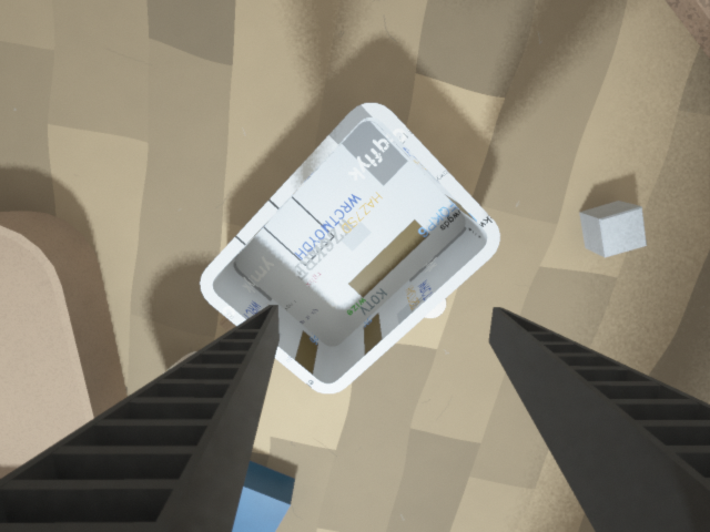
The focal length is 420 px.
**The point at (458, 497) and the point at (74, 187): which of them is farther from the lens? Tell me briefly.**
The point at (458, 497), by depth.

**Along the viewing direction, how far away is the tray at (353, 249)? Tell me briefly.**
Roughly 26.1 centimetres.

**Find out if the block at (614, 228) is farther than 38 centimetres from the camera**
No.

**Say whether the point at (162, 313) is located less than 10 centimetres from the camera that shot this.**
No.

